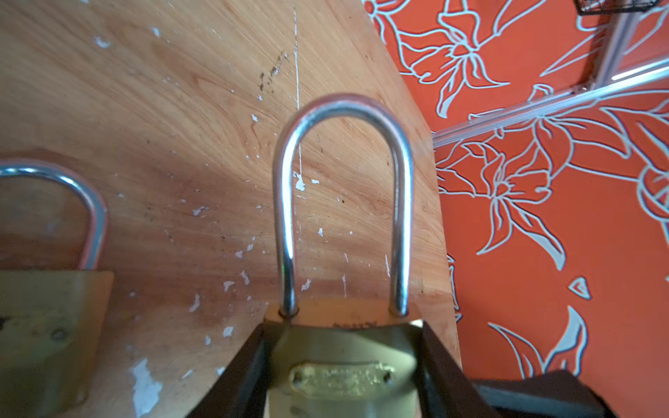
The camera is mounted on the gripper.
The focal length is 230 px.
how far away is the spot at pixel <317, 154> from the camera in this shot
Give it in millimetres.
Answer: 226 mm
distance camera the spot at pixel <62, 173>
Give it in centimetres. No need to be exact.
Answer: 9 cm
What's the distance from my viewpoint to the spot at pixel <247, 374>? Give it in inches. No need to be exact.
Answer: 3 in
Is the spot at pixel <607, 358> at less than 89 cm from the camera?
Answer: yes
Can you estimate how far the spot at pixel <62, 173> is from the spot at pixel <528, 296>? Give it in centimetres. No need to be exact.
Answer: 77 cm
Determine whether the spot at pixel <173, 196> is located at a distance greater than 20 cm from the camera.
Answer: no
